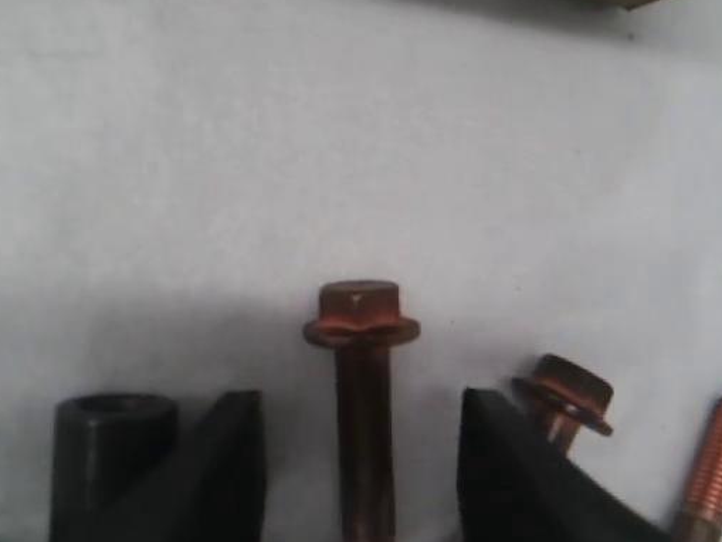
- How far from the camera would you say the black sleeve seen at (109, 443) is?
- about 3.7 in
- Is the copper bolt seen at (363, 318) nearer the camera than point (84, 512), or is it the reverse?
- point (84, 512)
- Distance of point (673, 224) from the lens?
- about 5.8 in
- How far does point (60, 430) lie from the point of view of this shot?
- about 3.8 in
